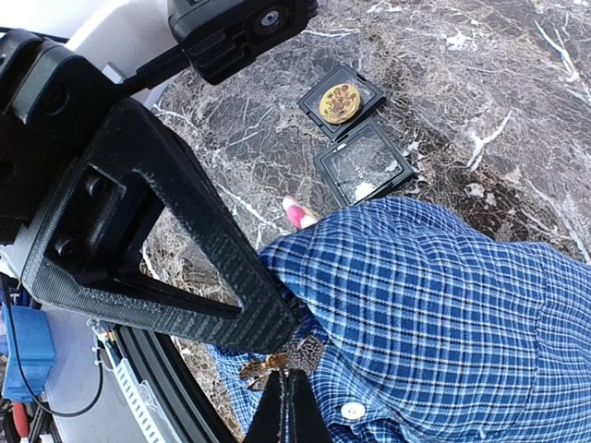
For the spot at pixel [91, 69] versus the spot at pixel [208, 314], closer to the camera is the spot at pixel [91, 69].
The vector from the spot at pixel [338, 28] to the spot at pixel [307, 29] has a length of 0.045 m.
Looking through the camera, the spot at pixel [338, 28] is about 0.330 m away.
